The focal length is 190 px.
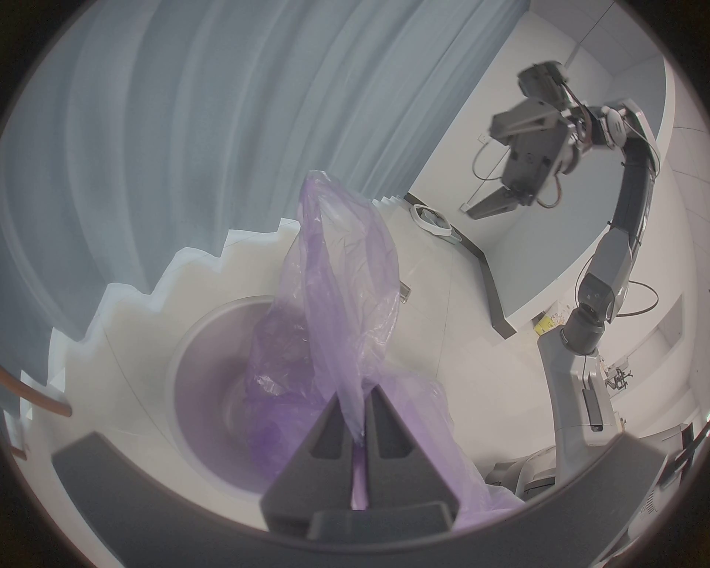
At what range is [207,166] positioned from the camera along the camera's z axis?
27.7cm

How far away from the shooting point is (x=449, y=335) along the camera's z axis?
75.2 cm

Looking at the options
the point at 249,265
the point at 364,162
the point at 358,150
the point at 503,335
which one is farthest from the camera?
the point at 503,335

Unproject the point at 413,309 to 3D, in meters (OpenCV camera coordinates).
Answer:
(0.236, 0.099, 0.757)

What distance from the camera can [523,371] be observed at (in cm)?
86.1

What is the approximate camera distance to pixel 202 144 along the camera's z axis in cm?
24.2

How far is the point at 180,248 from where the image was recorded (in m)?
0.375

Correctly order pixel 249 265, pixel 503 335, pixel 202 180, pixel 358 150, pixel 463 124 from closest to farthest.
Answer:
pixel 202 180, pixel 249 265, pixel 358 150, pixel 503 335, pixel 463 124

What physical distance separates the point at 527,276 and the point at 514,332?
1.248 feet

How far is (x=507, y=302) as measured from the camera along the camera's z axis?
1.042 metres

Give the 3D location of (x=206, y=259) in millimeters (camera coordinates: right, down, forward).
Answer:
(-436, -77, 473)

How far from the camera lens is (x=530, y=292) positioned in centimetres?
88.4

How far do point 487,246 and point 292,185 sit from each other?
206.7 centimetres

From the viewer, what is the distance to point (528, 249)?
114.3cm

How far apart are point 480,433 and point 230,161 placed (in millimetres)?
1068

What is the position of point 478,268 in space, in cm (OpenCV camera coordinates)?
(115.7, -15.9, 160.9)

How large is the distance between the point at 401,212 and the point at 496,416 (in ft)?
4.839

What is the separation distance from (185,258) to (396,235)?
106.8 centimetres

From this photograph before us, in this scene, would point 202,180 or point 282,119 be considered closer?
point 202,180

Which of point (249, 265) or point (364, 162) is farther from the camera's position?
point (364, 162)

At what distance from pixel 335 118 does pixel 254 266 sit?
52.1 centimetres

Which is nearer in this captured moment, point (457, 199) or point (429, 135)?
point (429, 135)

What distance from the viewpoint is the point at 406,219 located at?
1457 millimetres
